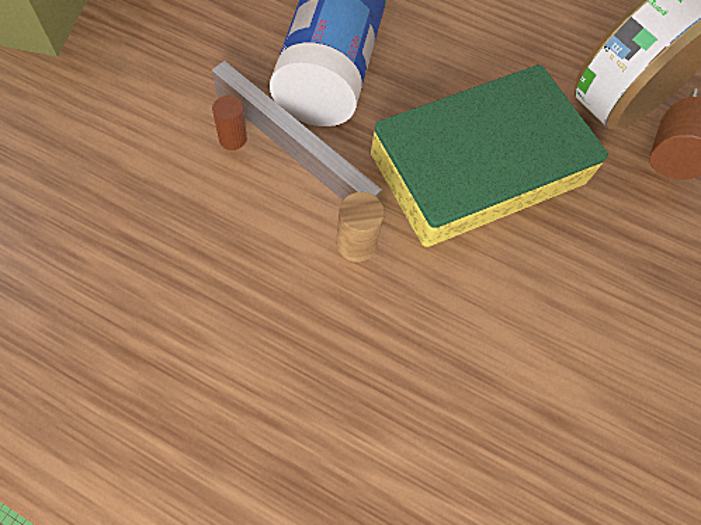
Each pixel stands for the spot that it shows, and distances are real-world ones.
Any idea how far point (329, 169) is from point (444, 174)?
6.4 cm
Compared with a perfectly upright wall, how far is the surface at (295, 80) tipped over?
0°
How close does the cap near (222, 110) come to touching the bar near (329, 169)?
0.8 cm
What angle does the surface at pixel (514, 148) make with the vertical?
90°
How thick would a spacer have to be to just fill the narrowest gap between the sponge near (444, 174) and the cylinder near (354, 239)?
2.2 cm
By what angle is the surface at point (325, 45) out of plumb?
83°
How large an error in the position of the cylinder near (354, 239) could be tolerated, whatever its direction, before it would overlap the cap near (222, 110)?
8.4 cm
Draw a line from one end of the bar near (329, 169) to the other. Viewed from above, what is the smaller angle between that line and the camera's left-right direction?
43°
